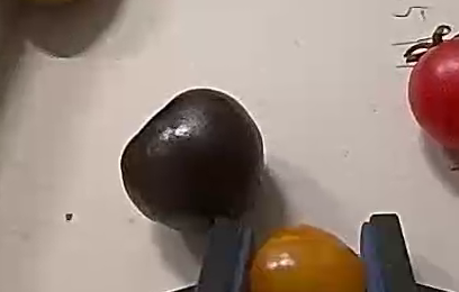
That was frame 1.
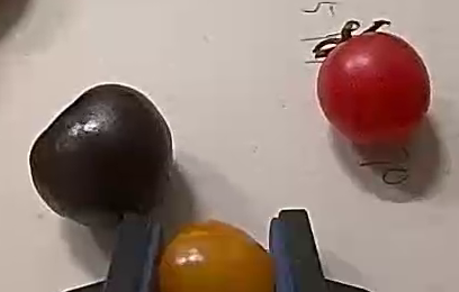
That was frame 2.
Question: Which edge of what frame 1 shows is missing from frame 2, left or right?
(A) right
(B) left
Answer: B

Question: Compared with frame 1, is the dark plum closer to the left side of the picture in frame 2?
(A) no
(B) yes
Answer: B

